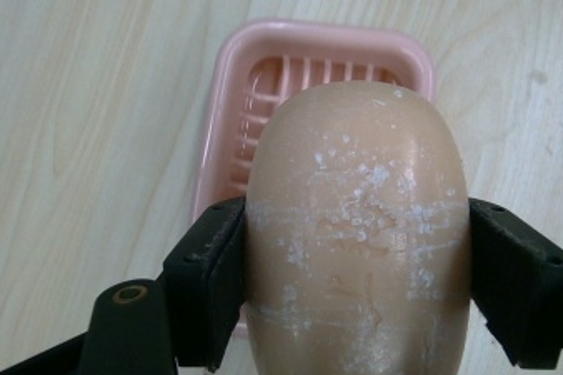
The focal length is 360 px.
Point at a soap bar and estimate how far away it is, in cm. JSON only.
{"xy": [358, 245], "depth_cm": 7.5}
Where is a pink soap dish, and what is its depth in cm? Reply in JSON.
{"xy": [283, 55], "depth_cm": 14.8}
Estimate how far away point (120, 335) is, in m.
0.06
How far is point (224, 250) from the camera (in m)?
0.07
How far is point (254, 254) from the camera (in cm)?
8.3
